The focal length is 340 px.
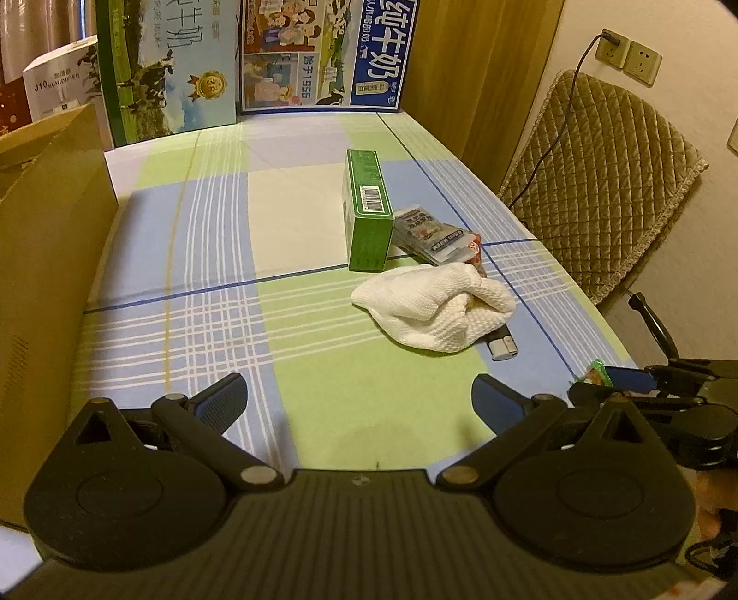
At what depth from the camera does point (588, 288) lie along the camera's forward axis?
658mm

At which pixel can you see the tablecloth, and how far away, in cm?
[295,221], 32.4 cm

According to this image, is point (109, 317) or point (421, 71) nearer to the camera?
point (109, 317)

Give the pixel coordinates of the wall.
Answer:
(613, 27)

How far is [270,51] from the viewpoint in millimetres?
421

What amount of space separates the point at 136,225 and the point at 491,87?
81.0 centimetres

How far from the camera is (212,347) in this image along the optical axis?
225mm

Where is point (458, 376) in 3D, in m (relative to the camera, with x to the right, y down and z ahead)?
(0.070, 0.060, 0.235)

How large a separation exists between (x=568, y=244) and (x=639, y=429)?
778 millimetres

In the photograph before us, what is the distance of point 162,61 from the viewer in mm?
336

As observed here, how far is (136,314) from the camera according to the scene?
23.1 cm

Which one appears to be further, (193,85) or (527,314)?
(193,85)

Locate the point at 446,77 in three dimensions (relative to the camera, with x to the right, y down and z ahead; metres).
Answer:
(0.191, -0.477, 0.637)

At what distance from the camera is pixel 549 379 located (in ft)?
0.783

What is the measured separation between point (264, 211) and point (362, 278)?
128mm

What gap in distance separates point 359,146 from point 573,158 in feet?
1.777

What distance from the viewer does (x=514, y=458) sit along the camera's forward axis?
2.52 inches

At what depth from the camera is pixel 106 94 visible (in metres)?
0.327

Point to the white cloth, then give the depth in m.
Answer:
[433, 309], 0.223 m

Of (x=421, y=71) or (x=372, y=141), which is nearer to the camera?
(x=372, y=141)
